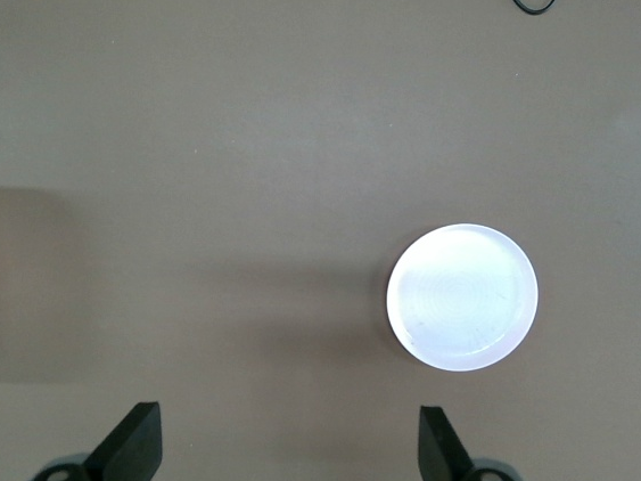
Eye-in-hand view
Prompt: Tell me if the white round plate is wider than 40 cm. Write 1 for yes and 0 for no.
Response: 0

Prompt: Looking at this photo, what's the depth of the white round plate?
Response: 55.3 cm.

